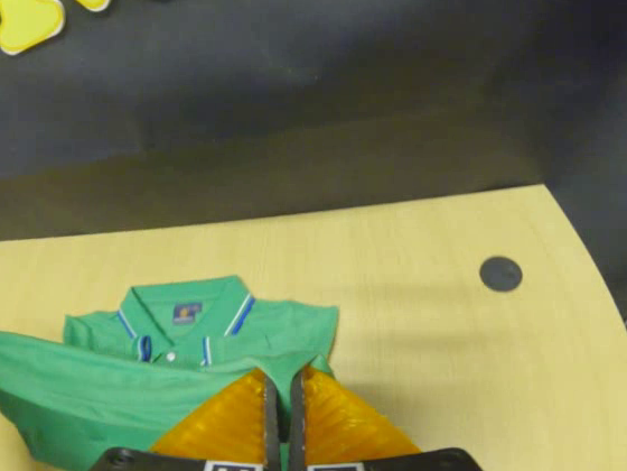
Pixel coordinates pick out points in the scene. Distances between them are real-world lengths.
How much is the distance from the spot at pixel [557, 45] to the spot at pixel [505, 102]? A rough figure will do.
Answer:
10 cm
Tell me the distance between the camera and the spot at pixel [505, 102]. A rough figure will do.
Answer:
Somewhere near 32 cm.
the depth at the spot at pixel [278, 122]? A rough figure will do.
Answer:
Close to 33 cm.
Which is nearer to us in this shot, the spot at pixel [298, 2] or the spot at pixel [321, 127]?
Answer:
The spot at pixel [298, 2] sits closer.
the depth at the spot at pixel [244, 162]? A rough figure will do.
Answer:
Close to 38 cm.
Give me the depth of the spot at pixel [557, 45]. A rough figure will do.
Answer:
It's about 24 cm away.
Camera distance of the spot at pixel [272, 284]? A rough figure will do.
Answer:
Its depth is about 43 cm.
Give me the direct distance from the spot at pixel [244, 162] to the spot at pixel [272, 284]. A rough figure will do.
Answer:
My estimate is 17 cm.
